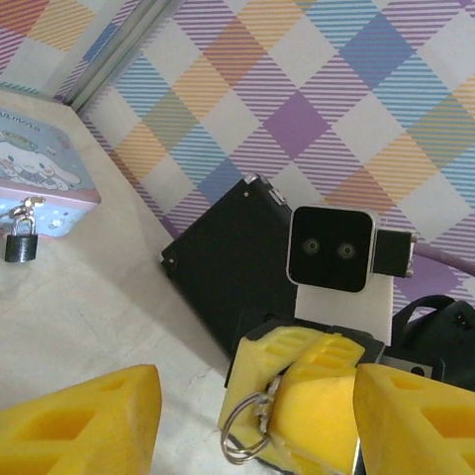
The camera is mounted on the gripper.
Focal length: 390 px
Which way, left or right, should the view swing so the shot moves off the padlock at (21, 240) and onto the key at (263, 406)? -> Right
Suppose I mirror this picture across its horizontal axis. Would the padlock at (21, 240) then appear on the left or right? -> Left
If this photo were printed on thin paper, held up to a light and viewed from the back, on which side would the light-blue tin at (2, 163) be: right or left? -> Right
